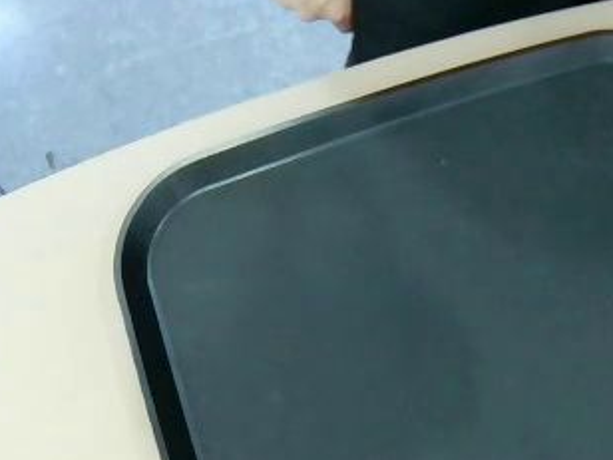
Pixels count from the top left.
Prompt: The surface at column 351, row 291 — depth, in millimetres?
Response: I'd say 346 mm.

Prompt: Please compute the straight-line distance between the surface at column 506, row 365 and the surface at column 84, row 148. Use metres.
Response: Around 1.293 m, point to point.

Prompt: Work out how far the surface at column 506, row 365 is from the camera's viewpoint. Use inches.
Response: About 12.7 in from the camera.

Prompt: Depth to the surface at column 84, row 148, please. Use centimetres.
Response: Estimated at 146.4 cm.

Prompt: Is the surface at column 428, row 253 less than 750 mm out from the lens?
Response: yes

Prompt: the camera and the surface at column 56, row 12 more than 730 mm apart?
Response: yes

